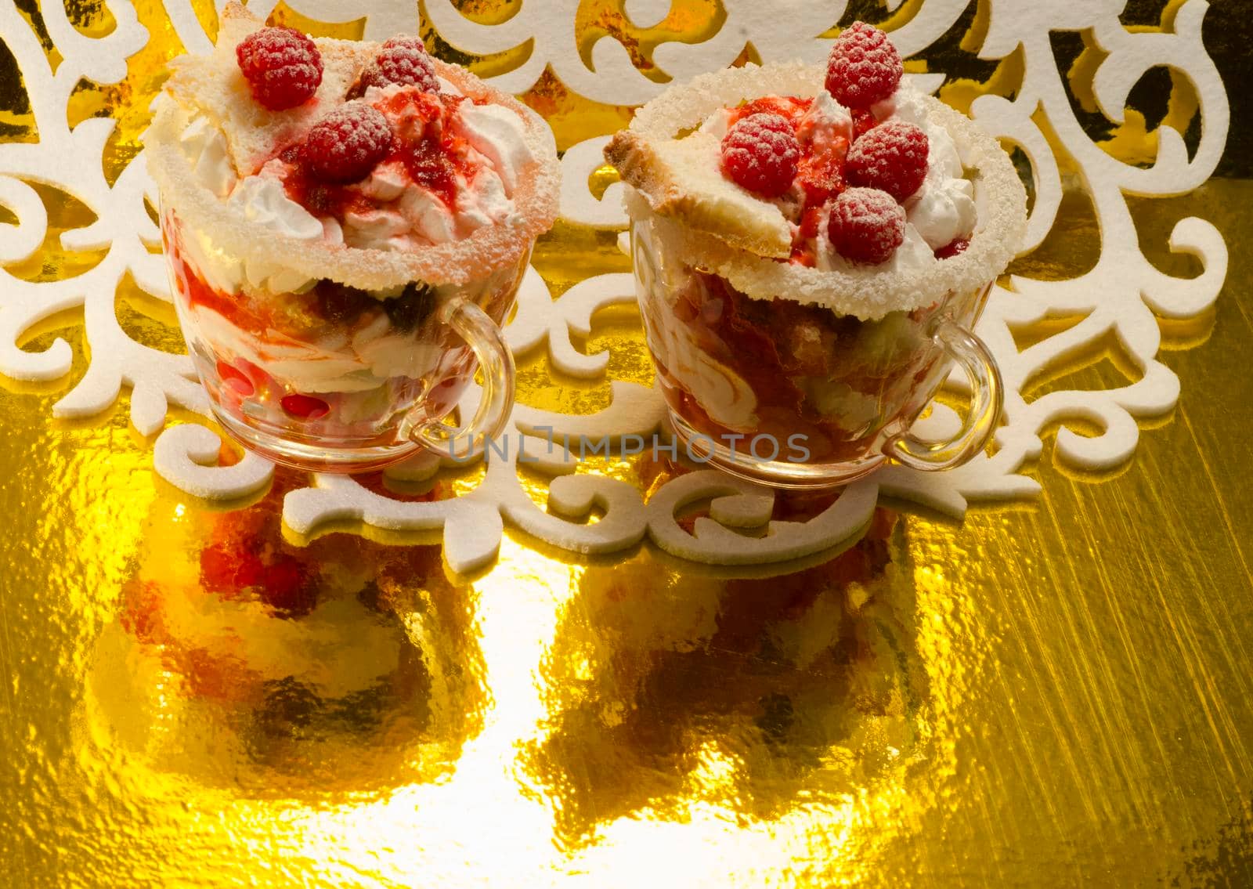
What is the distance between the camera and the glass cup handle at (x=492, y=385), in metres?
~0.512 metres
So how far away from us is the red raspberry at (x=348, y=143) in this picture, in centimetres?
~49.2 centimetres
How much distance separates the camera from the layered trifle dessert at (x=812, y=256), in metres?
~0.509 metres
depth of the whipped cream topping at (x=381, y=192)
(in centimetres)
~50.0 centimetres
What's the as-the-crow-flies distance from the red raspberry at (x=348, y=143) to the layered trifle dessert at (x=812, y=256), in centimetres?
~10.7 centimetres
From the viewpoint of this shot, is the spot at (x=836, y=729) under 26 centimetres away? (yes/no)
no
